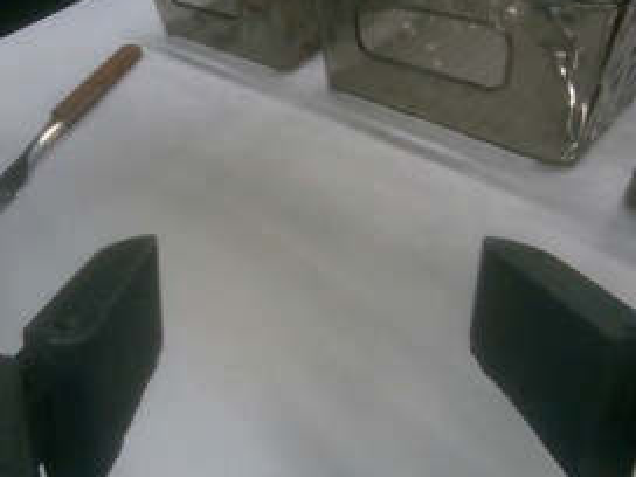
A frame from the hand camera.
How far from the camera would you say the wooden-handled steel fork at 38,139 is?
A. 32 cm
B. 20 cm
A. 32 cm

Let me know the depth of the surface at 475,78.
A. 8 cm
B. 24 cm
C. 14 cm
B. 24 cm

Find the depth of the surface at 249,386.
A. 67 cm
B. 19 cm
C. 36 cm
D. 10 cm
B. 19 cm

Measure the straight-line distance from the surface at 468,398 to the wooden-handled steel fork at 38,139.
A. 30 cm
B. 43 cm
A. 30 cm

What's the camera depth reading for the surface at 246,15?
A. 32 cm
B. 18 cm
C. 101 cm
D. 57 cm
A. 32 cm

